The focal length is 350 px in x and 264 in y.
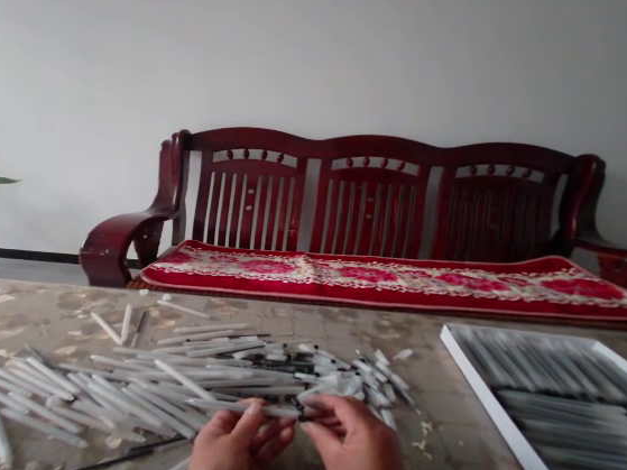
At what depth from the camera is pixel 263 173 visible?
56.46 inches

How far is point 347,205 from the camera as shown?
4.906 ft

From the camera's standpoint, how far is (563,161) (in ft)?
5.033

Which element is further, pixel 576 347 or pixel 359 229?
pixel 359 229

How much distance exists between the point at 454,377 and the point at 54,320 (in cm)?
65.8

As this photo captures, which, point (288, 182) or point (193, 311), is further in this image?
point (288, 182)

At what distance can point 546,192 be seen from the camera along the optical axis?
1580 millimetres

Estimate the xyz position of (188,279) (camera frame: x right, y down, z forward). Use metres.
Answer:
(-0.377, 0.175, 1.024)

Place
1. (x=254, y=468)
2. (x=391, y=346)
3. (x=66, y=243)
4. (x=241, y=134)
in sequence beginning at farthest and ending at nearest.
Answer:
(x=66, y=243) → (x=241, y=134) → (x=391, y=346) → (x=254, y=468)

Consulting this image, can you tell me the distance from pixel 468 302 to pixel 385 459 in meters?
0.864

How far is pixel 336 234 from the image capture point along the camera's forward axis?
4.951ft

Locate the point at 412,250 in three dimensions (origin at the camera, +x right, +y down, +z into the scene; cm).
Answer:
(39.6, 8.1, 153.1)

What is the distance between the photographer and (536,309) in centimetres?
112.4

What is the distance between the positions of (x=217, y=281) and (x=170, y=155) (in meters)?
0.740

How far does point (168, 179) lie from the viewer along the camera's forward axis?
1.373 metres

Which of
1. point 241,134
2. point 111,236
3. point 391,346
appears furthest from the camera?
point 241,134

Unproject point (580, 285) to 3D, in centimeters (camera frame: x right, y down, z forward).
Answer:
(94.3, 23.9, 141.9)

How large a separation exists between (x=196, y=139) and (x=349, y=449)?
4.627 feet

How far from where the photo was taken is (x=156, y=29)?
4.277 ft

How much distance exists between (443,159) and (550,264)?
70.7cm

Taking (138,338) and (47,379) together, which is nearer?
(47,379)

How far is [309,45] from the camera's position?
141.2 centimetres

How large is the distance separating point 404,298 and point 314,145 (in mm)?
861
